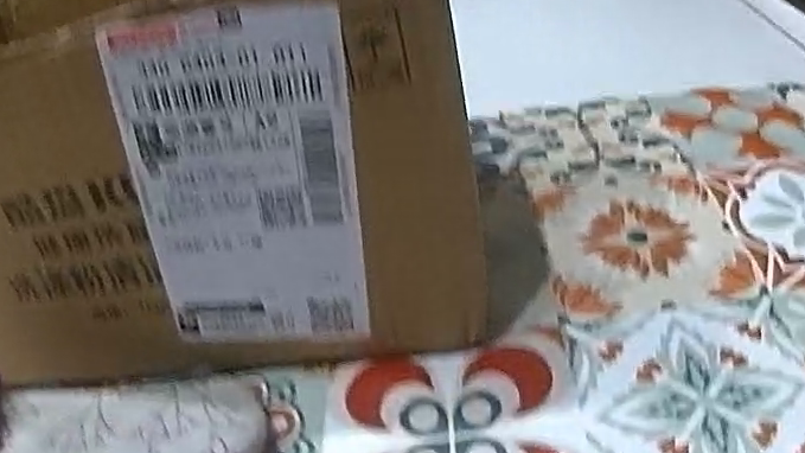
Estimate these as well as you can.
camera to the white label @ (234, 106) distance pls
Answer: The camera is 21.4 centimetres from the white label @ (234, 106).
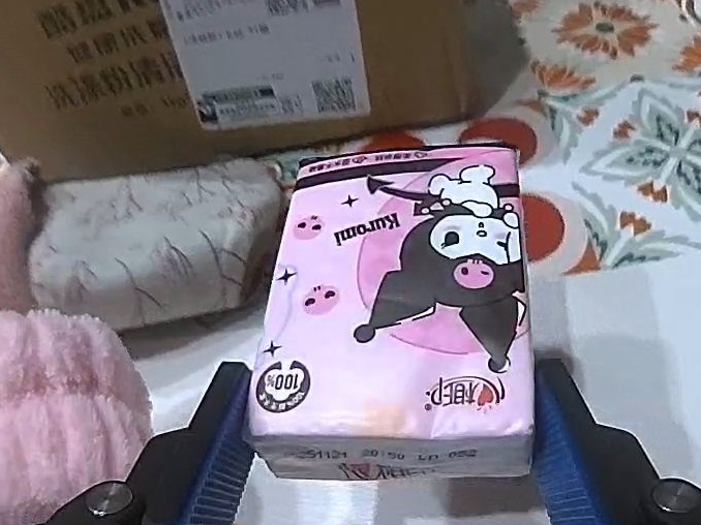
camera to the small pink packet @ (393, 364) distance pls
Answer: The camera is 10.3 centimetres from the small pink packet @ (393, 364).
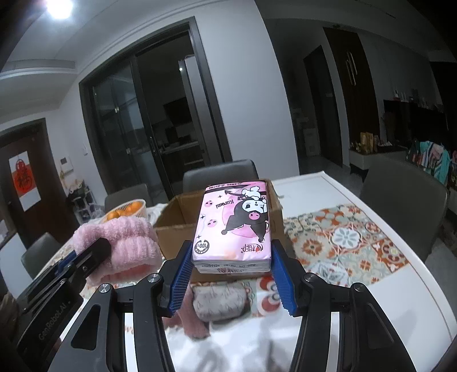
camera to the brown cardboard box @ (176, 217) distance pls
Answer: The camera is 40.8 centimetres from the brown cardboard box @ (176, 217).
